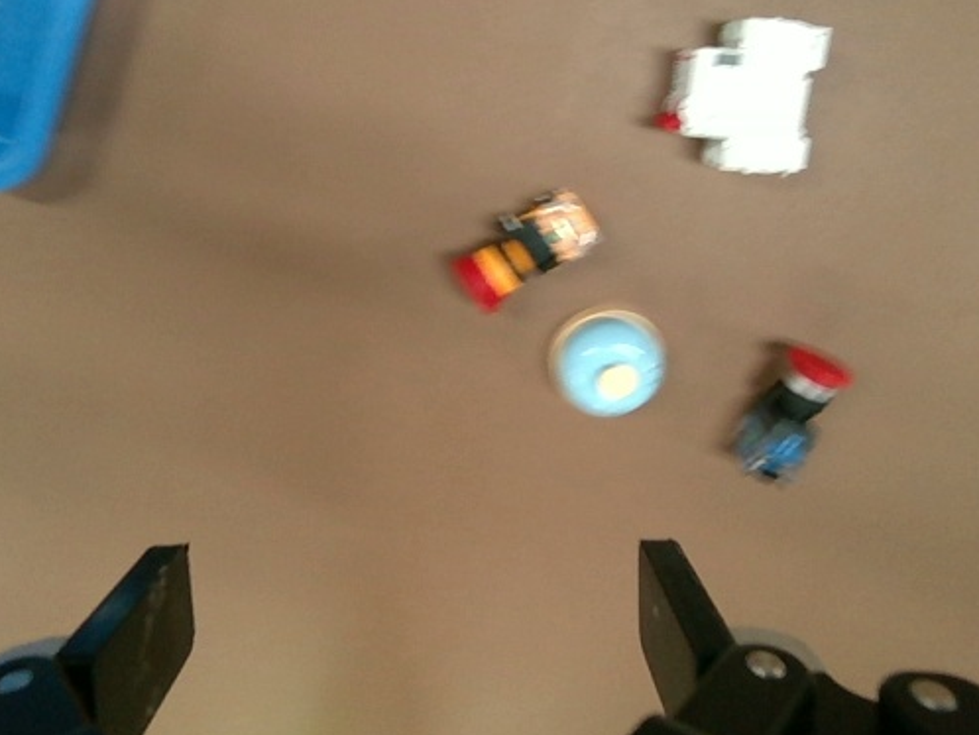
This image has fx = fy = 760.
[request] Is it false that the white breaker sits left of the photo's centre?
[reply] yes
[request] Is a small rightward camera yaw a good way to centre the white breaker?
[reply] yes
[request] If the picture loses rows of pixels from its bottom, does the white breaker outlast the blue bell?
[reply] yes
